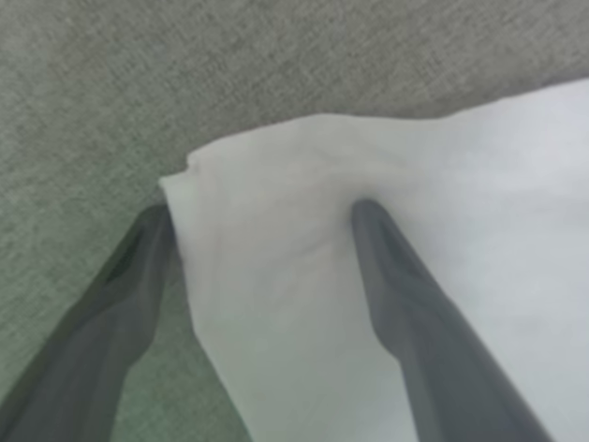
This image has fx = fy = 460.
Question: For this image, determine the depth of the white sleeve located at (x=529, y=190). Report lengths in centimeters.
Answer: 9.7

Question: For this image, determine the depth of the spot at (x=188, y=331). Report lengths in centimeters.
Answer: 10.1

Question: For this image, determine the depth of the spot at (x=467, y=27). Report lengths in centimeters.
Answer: 8.8

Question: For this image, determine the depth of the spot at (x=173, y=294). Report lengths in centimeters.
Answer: 9.9

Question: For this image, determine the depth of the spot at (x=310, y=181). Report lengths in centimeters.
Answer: 9.5

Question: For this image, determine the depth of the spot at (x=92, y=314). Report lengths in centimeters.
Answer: 7.9

